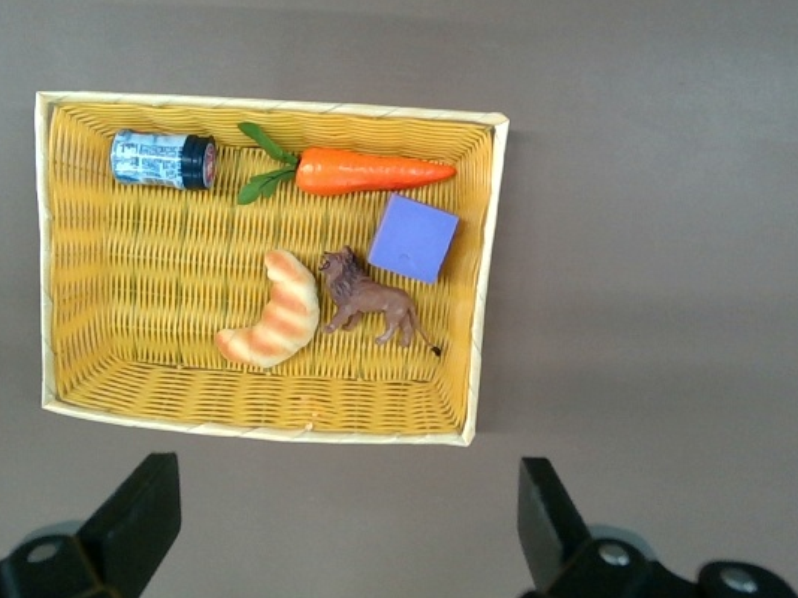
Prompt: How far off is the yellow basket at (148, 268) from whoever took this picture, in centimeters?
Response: Maybe 55.6cm.

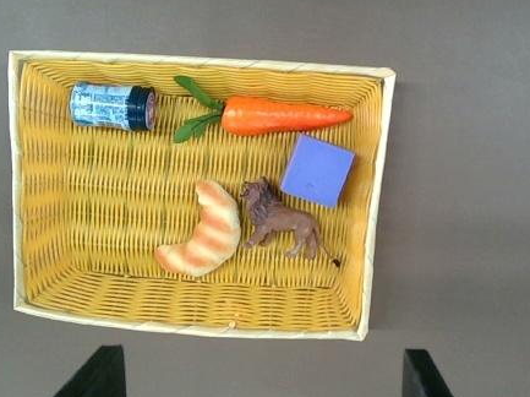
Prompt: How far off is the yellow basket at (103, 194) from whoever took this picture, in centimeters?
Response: Maybe 55.6cm.

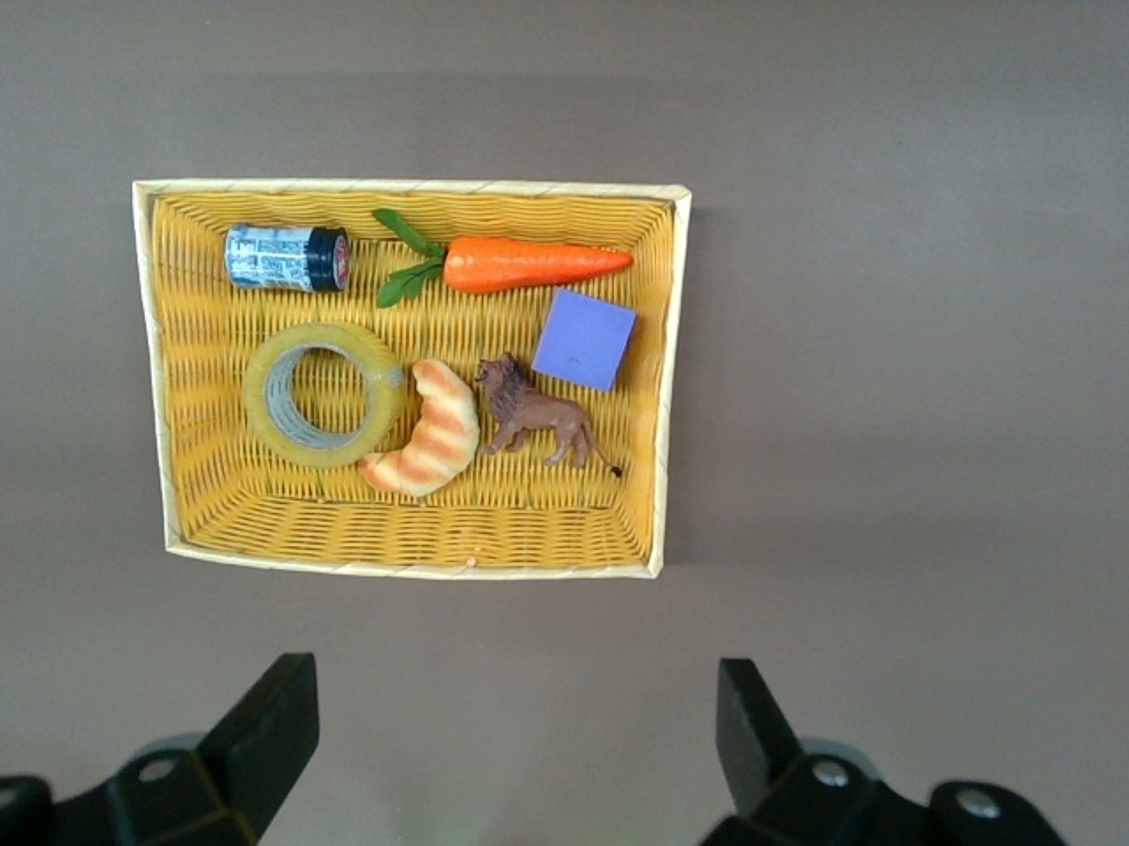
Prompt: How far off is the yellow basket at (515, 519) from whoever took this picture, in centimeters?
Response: Maybe 57.2cm.

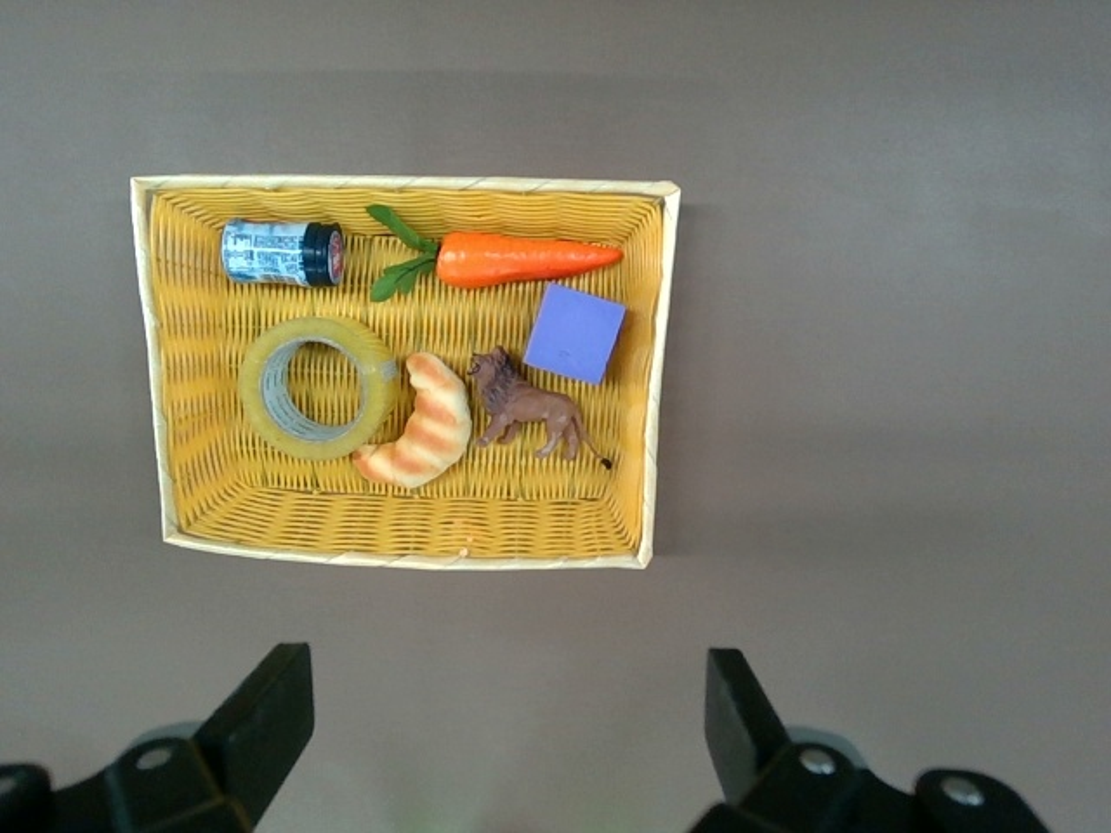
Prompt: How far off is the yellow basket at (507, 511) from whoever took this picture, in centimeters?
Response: Maybe 57.2cm.

